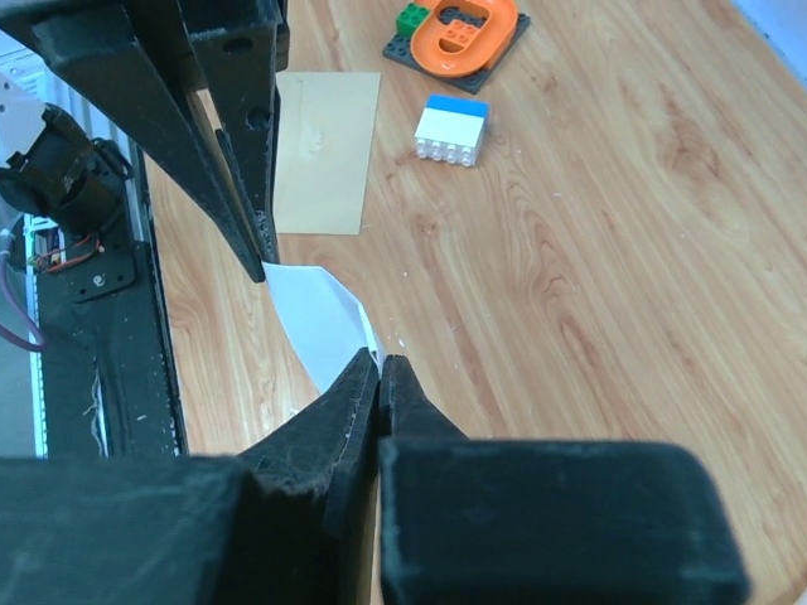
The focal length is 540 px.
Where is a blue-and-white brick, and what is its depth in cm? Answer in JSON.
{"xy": [448, 135], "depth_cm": 55.0}
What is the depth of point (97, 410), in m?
0.500
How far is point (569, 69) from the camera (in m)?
0.608
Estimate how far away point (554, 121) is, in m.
0.582
